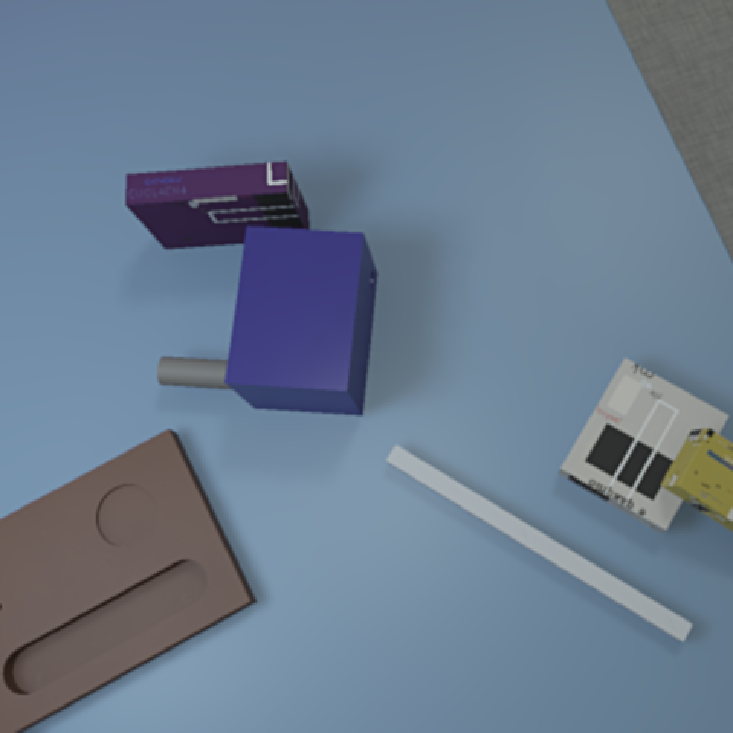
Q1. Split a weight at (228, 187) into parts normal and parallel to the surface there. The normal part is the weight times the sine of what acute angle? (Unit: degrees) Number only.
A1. 89

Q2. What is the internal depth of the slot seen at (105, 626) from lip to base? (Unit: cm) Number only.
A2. 1.4

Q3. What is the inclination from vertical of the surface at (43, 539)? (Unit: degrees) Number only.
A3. 90

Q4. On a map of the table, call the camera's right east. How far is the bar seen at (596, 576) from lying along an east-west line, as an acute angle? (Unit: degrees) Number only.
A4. 33

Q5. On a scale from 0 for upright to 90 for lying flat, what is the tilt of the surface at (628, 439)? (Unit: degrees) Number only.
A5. 90

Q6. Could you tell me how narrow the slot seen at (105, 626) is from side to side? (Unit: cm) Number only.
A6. 3.1

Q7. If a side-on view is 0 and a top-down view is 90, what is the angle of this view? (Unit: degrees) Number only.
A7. 73

